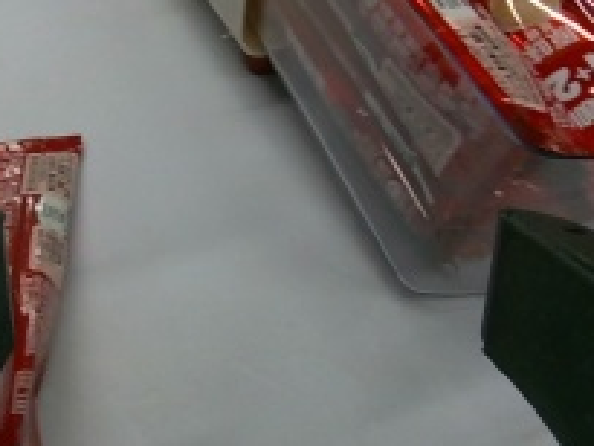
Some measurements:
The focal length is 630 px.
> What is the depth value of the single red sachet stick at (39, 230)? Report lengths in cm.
14.4 cm
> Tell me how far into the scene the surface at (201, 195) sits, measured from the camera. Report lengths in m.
0.179 m
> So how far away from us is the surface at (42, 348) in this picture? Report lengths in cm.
12.9 cm
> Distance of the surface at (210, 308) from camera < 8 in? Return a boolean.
True
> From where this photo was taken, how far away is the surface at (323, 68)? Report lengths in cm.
16.6 cm
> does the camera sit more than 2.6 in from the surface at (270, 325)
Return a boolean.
True
